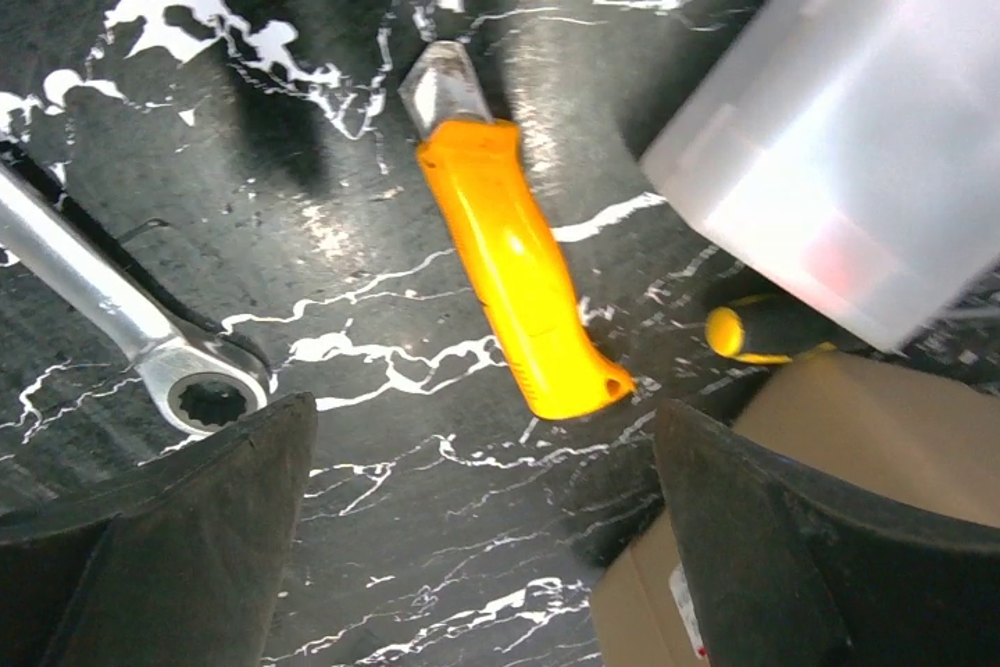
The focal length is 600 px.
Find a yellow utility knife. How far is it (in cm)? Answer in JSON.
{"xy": [572, 382], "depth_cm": 21.2}
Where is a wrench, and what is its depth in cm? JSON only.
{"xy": [204, 378], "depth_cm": 19.7}
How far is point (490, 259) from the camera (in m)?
0.180
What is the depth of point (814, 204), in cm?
16.0
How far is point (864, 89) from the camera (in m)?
0.142
